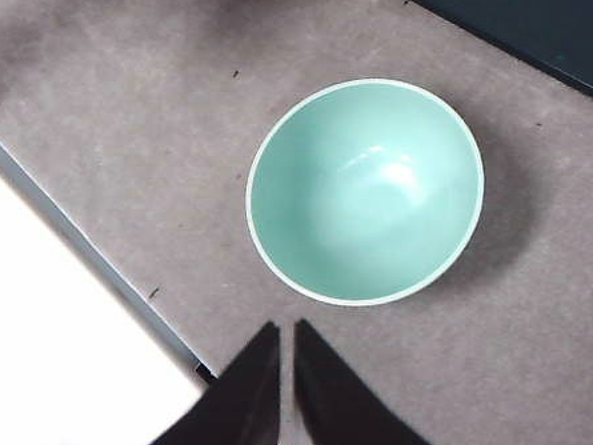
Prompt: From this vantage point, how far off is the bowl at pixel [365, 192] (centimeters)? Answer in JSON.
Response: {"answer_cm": 35.4}

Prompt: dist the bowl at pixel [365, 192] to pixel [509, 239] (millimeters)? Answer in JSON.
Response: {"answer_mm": 83}

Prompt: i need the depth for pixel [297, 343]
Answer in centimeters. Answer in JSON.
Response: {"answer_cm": 11.0}

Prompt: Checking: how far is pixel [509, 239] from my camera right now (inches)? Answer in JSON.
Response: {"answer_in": 12.8}

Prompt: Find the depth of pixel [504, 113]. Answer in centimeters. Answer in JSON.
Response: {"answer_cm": 34.4}

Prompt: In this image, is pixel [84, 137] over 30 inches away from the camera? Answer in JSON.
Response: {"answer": false}

